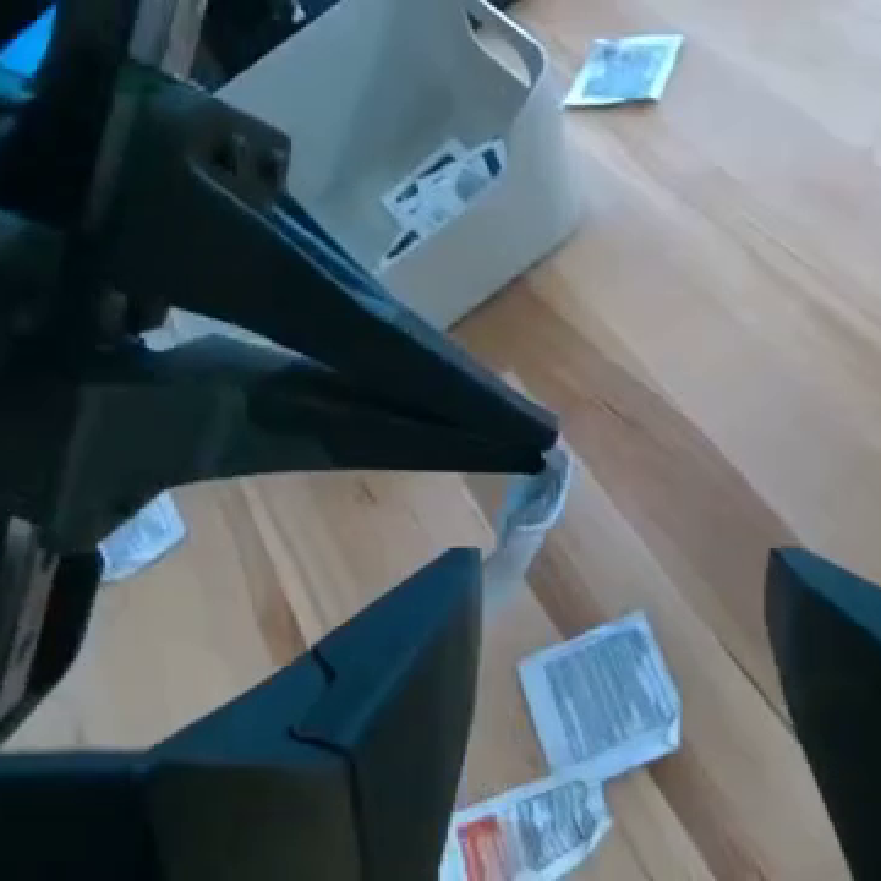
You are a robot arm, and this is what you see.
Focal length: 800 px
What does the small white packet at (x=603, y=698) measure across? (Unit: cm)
4.9 cm
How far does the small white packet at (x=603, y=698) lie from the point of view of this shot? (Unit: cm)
About 27.2 cm from the camera.
